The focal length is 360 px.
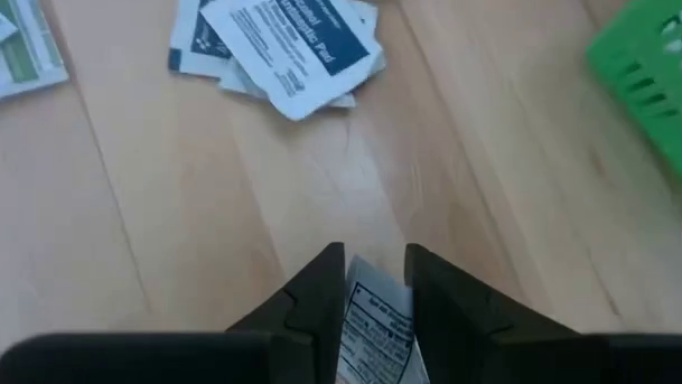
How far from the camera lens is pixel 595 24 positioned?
154 mm

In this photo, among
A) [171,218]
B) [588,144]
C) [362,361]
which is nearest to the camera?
[362,361]

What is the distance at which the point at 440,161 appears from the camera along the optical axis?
0.443ft

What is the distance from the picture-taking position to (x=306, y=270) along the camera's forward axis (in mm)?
86

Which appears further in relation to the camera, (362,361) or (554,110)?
(554,110)

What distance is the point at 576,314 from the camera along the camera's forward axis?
13.1 centimetres

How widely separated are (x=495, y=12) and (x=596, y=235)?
9.7 centimetres

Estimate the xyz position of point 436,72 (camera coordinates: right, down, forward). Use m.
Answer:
(0.037, -0.046, 0.141)

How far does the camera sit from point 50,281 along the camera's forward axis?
11.3 centimetres

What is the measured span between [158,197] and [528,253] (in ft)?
0.432

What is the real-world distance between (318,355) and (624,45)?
0.494 feet

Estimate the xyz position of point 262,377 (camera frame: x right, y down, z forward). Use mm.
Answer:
(-8, 19, 36)

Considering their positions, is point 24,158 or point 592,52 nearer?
point 24,158

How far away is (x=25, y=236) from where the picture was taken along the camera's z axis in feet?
0.376

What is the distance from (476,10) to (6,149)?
0.178 metres

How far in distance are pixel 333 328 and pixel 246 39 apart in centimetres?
9.9

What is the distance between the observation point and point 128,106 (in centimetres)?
12.5

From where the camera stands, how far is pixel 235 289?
4.70 inches

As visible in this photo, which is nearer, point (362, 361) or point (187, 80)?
point (362, 361)

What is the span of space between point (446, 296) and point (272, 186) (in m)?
0.073

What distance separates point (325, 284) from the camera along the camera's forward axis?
0.077 metres

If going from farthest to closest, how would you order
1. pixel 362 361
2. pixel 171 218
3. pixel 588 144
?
pixel 588 144 > pixel 171 218 > pixel 362 361

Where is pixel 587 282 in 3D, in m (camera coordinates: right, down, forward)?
(0.091, 0.034, 0.134)
